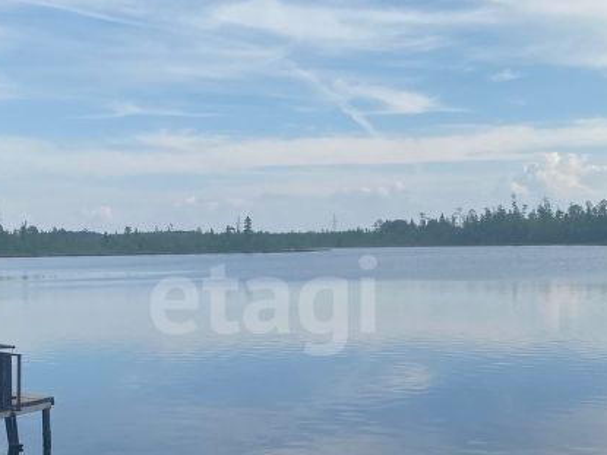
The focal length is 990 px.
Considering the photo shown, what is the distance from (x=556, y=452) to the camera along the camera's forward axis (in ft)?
52.3

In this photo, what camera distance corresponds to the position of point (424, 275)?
6687cm

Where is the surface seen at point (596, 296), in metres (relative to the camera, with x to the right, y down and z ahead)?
(13.56, 3.24, 46.21)

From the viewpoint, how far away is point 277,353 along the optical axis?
28.8 metres

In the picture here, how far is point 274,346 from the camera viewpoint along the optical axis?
100ft

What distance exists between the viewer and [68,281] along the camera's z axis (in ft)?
223

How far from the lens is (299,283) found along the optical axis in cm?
6412

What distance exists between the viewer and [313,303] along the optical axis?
45.7m

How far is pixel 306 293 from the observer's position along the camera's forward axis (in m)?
53.1

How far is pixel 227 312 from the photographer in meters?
42.3
